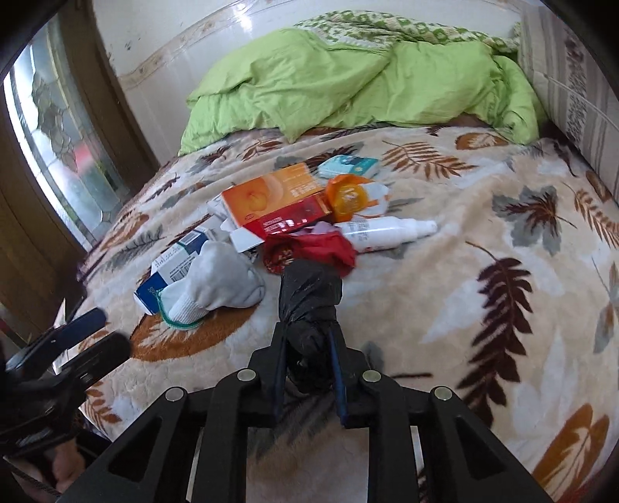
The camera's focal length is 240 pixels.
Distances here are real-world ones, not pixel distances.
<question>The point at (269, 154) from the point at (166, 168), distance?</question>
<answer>47.7 centimetres</answer>
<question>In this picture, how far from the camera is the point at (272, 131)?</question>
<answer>54.2 centimetres</answer>
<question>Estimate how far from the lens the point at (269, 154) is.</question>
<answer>44.4 centimetres</answer>
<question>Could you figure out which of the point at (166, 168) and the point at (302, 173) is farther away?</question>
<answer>the point at (166, 168)</answer>
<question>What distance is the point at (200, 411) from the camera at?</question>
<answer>6.2 centimetres</answer>
